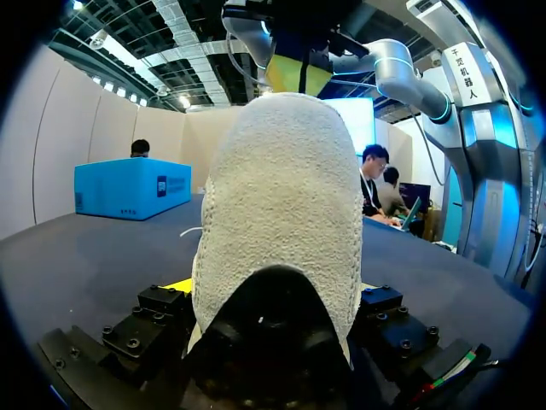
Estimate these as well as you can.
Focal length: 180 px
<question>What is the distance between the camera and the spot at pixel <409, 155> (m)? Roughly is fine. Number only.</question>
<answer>2.25</answer>
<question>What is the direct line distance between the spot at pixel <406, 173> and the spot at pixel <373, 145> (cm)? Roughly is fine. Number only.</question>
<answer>170</answer>
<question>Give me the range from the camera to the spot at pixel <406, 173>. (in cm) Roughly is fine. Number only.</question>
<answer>227</answer>
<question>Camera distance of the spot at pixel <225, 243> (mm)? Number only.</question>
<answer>54</answer>
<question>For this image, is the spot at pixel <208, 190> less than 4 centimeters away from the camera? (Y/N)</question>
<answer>N</answer>
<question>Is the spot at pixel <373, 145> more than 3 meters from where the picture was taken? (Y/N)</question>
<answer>N</answer>
